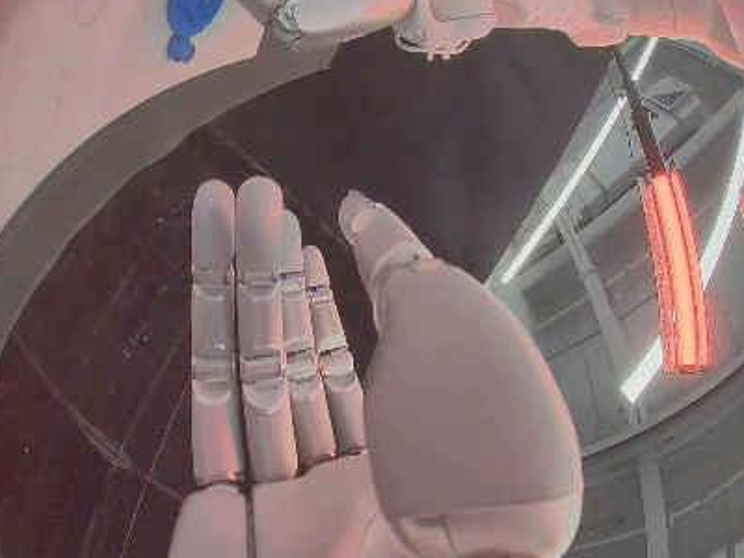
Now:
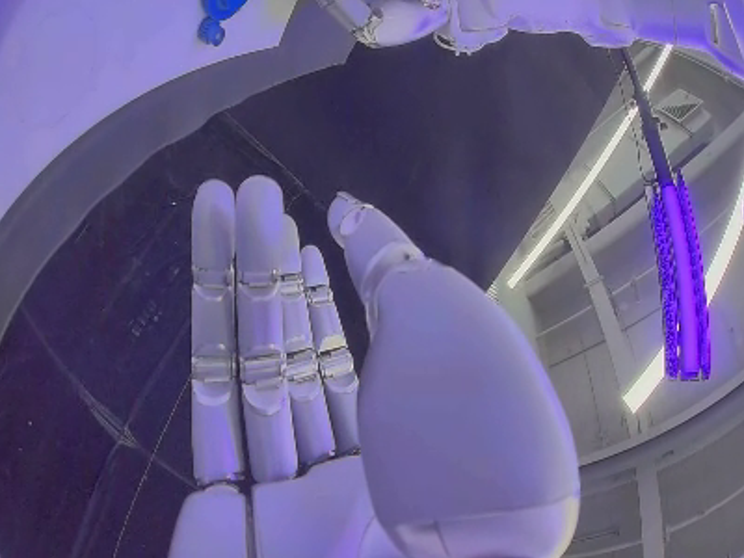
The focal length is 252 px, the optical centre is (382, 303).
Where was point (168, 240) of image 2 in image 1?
[156, 258]
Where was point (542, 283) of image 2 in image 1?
[536, 277]
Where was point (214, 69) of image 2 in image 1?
[188, 86]
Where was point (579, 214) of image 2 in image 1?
[571, 206]
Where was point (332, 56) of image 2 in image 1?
[314, 62]
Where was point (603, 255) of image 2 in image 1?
[596, 246]
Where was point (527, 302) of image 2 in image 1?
[521, 296]
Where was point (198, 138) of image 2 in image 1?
[183, 152]
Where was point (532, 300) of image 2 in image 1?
[527, 294]
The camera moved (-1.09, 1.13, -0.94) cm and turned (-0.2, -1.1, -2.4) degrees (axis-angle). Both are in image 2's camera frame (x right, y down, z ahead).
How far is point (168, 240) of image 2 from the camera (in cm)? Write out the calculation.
Match in image 1: (156, 258)
Lens distortion: too large to triangulate
Depth by eye ≈ 53.1 cm
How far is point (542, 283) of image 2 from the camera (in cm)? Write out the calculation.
Match in image 1: (536, 277)
Lens distortion: too large to triangulate
Depth by eye ≈ 288.0 cm
